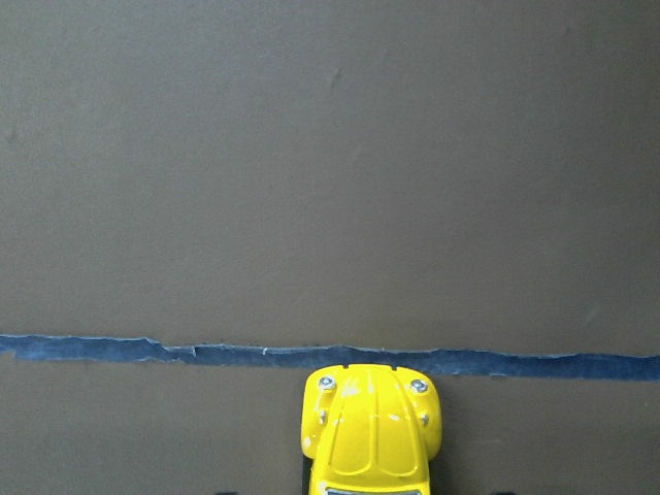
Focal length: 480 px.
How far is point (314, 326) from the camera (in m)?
0.18
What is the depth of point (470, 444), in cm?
17.9
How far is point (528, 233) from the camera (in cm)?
18.3
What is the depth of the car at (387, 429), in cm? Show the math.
Real span ≈ 4.7 cm
Edge pixels: (301, 429), (441, 429)
Span in pixels = 441 - 301 = 140 px
Depth = focal length * real span / span in pixels = 480 * 4.7 / 140 = 16.1 cm
